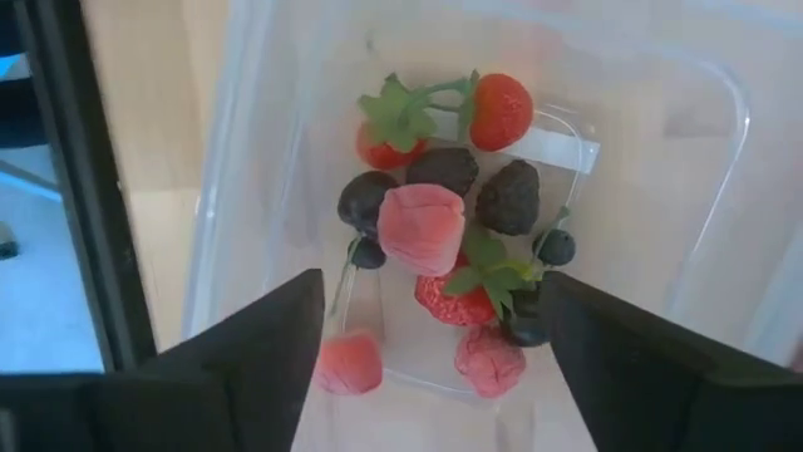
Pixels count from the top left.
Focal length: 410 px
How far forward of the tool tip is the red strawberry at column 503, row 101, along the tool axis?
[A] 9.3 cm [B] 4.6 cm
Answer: [B]
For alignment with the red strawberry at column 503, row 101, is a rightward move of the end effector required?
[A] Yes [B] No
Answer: [A]
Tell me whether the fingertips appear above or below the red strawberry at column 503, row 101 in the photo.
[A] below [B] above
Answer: [A]
